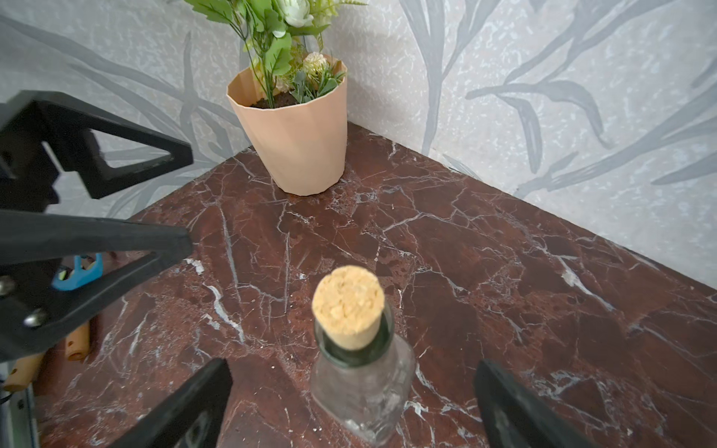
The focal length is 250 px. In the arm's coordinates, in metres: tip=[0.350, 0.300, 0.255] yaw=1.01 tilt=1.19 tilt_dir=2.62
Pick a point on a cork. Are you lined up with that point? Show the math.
Cork: pixel (347, 305)
Where the gripper would land if it went straight down: (351, 369)
Error right in the picture ≈ 0.001 m
Error up in the picture ≈ 0.009 m
Picture right, in the arm's axes = (cos(yaw), sin(yaw)) = (cos(1.01), sin(1.01)) = (0.532, 0.847)
Picture up, in the arm's axes = (-sin(yaw), cos(yaw)) = (-0.847, 0.532)
Move = error right * picture right + error up * picture up = 0.001 * (0.532, 0.847) + 0.009 * (-0.847, 0.532) = (-0.007, 0.006) m
New position = tip + move = (0.350, 0.300) + (-0.007, 0.006) = (0.343, 0.306) m
Length of the move = sqrt((-0.007)^2 + 0.006^2) = 0.009 m
Lined up (within 0.02 m)? 0.009 < 0.02, so yes
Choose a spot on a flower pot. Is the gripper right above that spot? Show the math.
Flower pot: pixel (297, 136)
Where the gripper would land if it went straight down: (351, 369)
Error right in the picture ≈ -0.094 m
Error up in the picture ≈ 0.328 m
Picture right, in the arm's axes = (cos(yaw), sin(yaw)) = (cos(1.01), sin(1.01)) = (0.532, 0.847)
Picture up, in the arm's axes = (-sin(yaw), cos(yaw)) = (-0.847, 0.532)
Move = error right * picture right + error up * picture up = -0.094 * (0.532, 0.847) + 0.328 * (-0.847, 0.532) = (-0.328, 0.095) m
New position = tip + move = (0.350, 0.300) + (-0.328, 0.095) = (0.022, 0.395) m
Length of the move = sqrt((-0.328)^2 + 0.095^2) = 0.341 m
Lined up (within 0.02 m)? 0.341 >= 0.02, so no
